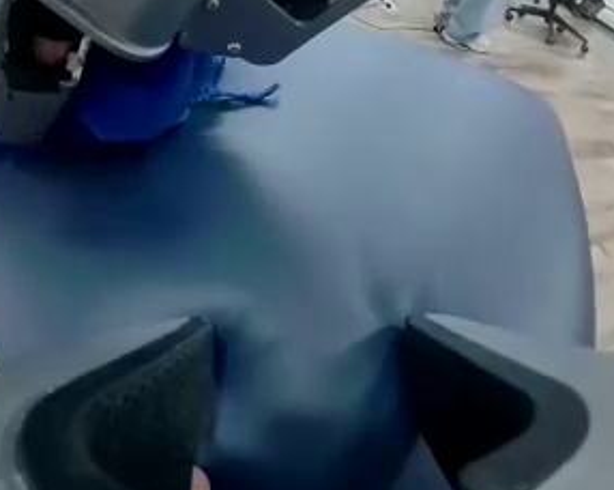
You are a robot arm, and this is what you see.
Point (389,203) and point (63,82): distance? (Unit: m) That's roughly 0.152 m.
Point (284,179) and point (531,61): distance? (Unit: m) That's roughly 1.950 m.
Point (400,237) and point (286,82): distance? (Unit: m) That's roughly 0.142 m.
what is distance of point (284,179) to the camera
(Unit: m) Maybe 0.164 m.
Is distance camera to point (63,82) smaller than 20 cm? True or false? true
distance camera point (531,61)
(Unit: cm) Approximately 135.3 cm.
